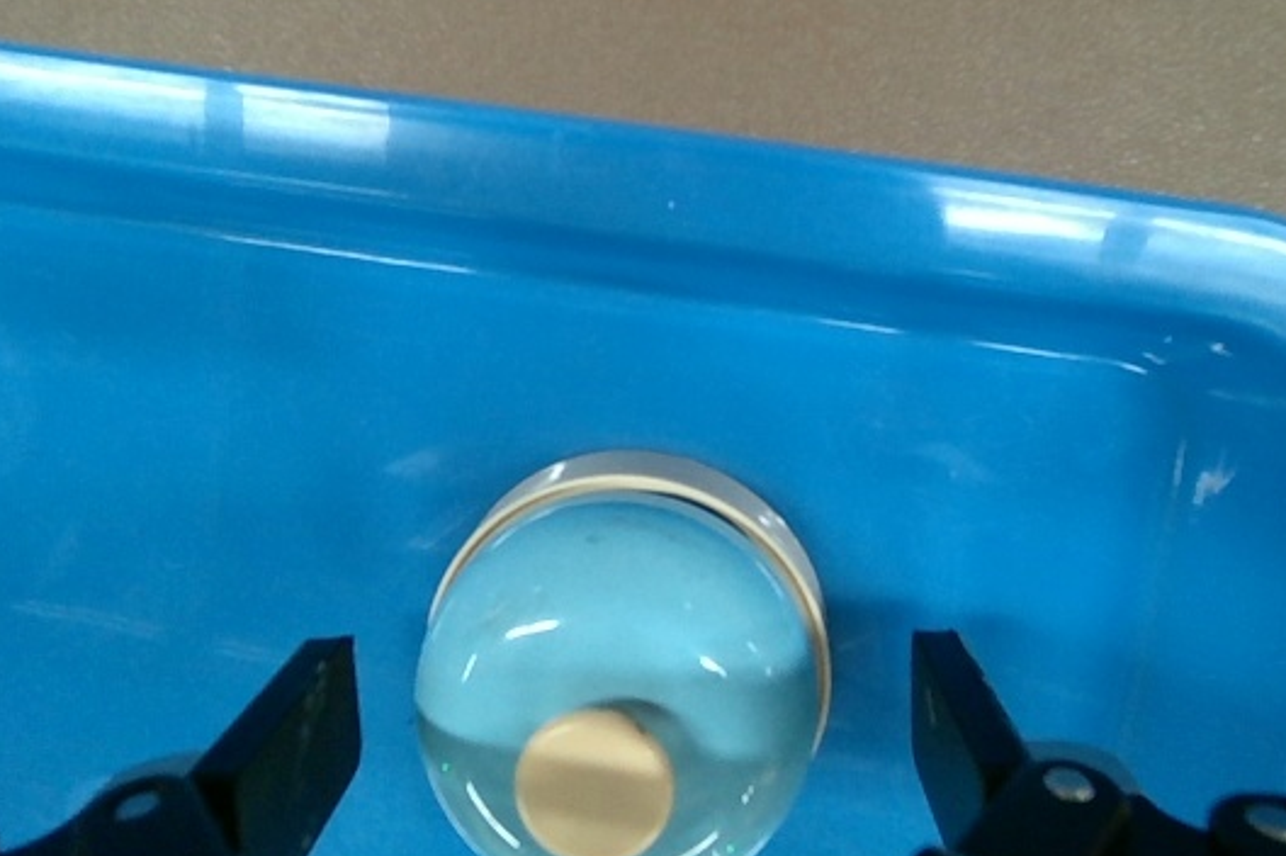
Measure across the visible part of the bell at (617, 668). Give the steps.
Actual size ≈ 5.9 cm
Edge pixels: (416, 668), (830, 668)
Apparent size = 830 - 416 = 414 px
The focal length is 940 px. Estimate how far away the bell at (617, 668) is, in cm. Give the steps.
Depth = focal length · actual size / apparent size = 940 · 5.9 / 414 = 13.4 cm
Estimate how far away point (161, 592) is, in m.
0.162
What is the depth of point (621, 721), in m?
0.118
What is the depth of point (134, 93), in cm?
12.2
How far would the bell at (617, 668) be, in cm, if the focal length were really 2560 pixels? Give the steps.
Depth = focal length · actual size / apparent size = 2560 · 5.9 / 414 = 36.5 cm
